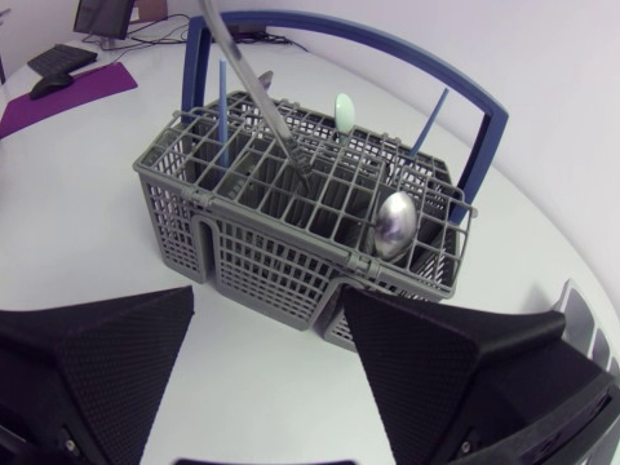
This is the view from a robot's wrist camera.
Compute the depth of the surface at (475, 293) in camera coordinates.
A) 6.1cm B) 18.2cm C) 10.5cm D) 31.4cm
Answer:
D
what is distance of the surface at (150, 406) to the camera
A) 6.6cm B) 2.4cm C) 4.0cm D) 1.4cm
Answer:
A
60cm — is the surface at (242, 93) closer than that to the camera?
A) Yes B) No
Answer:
A
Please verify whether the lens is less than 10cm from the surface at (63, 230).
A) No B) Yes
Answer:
A
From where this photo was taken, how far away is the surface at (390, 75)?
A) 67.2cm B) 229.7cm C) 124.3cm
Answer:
A
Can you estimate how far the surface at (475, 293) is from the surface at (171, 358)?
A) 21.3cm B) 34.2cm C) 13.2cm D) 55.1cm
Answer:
B
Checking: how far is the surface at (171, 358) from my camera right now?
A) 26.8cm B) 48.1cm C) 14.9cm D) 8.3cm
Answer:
D
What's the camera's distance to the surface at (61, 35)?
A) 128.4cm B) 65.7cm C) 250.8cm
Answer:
A
